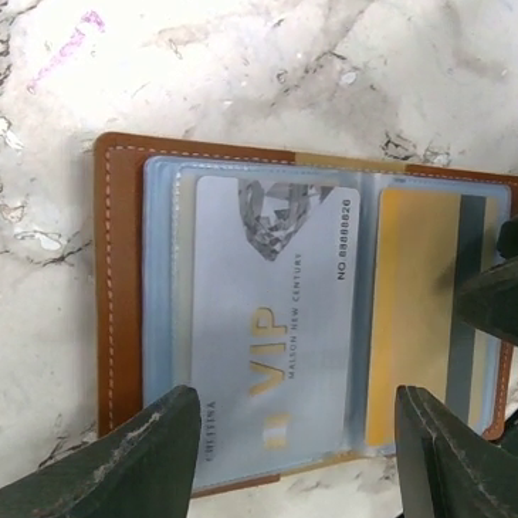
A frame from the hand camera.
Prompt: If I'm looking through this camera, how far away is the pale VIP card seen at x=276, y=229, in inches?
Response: Roughly 7.0 inches

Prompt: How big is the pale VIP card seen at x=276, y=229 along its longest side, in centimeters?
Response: Roughly 8.8 centimeters

